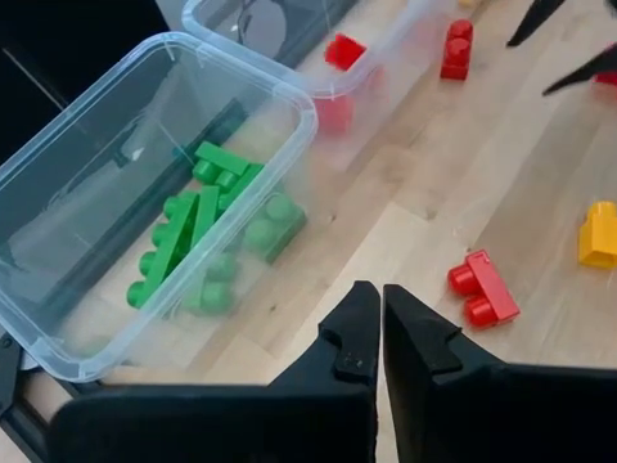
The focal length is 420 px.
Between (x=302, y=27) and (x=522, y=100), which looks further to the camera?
(x=302, y=27)

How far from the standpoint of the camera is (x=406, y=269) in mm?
399

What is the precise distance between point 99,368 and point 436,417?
9.95 inches

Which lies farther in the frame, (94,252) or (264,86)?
(94,252)

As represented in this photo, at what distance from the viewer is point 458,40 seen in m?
0.470

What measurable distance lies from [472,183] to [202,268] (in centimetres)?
29.1

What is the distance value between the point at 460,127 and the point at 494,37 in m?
0.148

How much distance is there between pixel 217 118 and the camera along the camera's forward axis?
18.81 inches

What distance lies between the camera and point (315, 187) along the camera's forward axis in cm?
45.5

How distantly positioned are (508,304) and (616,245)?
0.353ft

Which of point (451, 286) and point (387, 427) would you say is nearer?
point (387, 427)

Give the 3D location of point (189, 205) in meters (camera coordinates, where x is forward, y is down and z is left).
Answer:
(0.431, -0.027, 0.121)

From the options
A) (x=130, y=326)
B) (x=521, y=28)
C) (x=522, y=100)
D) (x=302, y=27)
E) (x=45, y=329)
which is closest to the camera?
(x=130, y=326)

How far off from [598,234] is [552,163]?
0.101 meters

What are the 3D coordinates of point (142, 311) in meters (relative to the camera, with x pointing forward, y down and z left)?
(0.268, 0.051, 0.105)

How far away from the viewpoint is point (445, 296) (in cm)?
38.1

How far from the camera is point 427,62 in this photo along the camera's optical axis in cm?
49.1

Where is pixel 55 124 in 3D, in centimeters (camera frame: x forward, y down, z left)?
(35.6, -8.9, 21.0)

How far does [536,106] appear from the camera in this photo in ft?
1.491

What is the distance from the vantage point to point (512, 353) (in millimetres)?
351

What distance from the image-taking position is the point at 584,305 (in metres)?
0.357

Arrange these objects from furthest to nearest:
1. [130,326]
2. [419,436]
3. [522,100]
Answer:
[522,100] → [130,326] → [419,436]

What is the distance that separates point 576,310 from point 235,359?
312 mm
